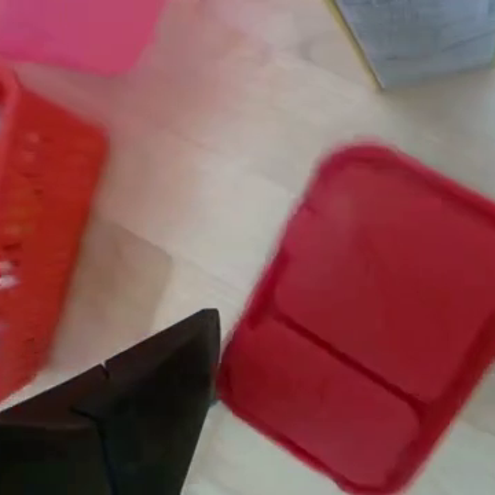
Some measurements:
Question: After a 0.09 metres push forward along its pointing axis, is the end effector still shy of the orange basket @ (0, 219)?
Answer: no

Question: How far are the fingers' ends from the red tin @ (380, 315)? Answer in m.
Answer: 0.022 metres away.

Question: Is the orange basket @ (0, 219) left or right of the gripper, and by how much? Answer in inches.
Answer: 4.6 inches to the left, approximately.

